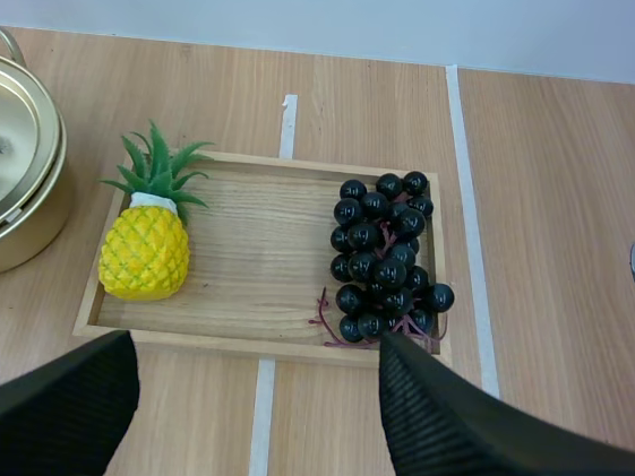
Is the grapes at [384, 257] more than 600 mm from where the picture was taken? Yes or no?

no

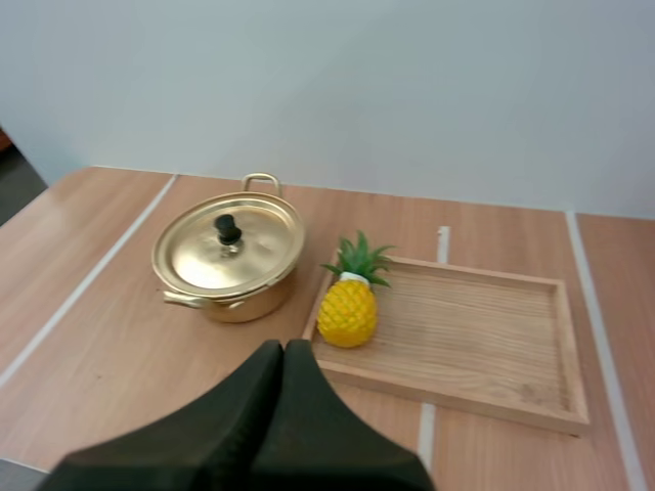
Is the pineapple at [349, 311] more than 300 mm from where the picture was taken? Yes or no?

yes

